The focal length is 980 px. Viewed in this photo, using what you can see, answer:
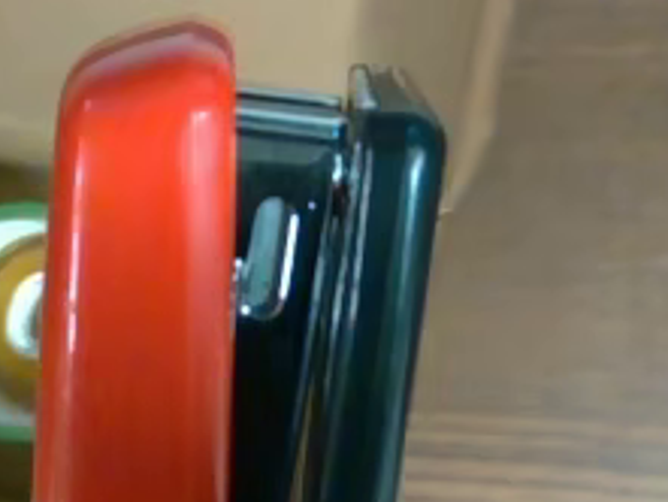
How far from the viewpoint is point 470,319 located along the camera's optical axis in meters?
0.410

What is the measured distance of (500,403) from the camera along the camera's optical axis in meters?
0.406

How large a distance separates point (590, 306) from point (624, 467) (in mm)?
65

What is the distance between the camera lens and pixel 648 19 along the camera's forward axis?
424 millimetres

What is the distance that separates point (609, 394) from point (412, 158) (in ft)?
1.168

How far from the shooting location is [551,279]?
1.352 feet

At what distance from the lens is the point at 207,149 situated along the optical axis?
0.071 metres

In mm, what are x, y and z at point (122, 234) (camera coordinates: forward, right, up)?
(69, -15, 1)

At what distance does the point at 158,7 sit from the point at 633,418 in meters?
0.243

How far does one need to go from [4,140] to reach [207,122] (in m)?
0.287

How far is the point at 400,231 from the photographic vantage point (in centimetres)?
7.2

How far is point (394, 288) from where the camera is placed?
7.2cm

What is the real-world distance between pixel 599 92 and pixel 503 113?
0.128 ft

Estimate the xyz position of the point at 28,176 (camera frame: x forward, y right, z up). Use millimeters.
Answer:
(409, -130, 32)

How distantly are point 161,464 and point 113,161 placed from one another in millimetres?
22

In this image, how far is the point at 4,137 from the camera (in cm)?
32.9

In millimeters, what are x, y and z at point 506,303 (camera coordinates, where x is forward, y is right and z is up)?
(411, 69, -22)

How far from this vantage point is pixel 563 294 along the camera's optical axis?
41.2cm
